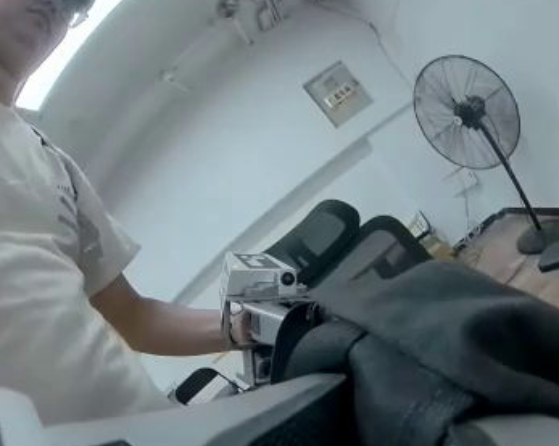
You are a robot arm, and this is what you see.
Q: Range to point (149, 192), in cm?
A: 279.3 cm
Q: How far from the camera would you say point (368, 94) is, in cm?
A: 211.9 cm
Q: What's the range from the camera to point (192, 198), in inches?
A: 104.2 in
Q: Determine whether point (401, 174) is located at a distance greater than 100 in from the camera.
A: No
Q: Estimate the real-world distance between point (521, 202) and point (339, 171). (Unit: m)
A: 1.724 m
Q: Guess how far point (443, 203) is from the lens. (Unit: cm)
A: 198.9 cm
